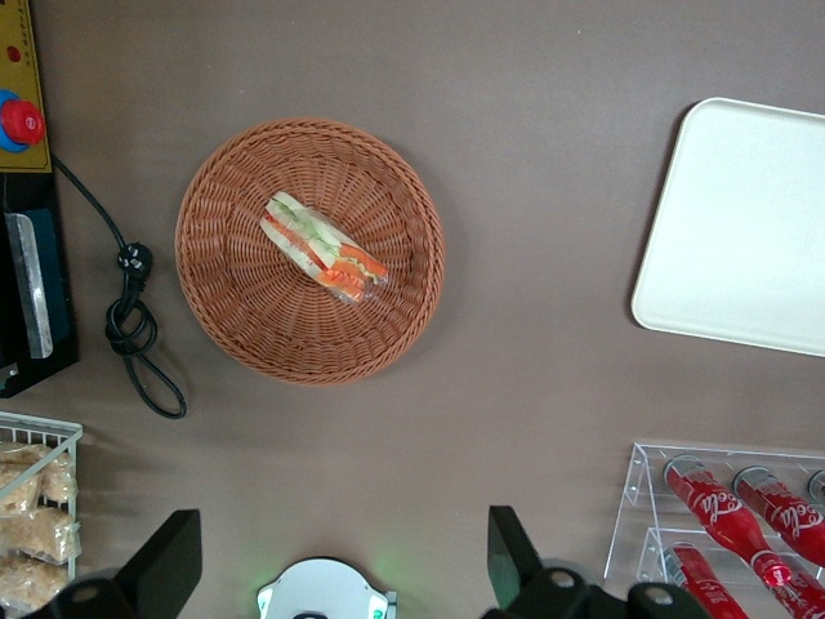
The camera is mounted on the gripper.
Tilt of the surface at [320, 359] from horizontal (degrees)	50°
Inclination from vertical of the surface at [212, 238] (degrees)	37°
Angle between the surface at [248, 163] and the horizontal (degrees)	54°
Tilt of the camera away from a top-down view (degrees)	15°
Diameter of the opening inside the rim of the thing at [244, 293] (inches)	10.8 inches
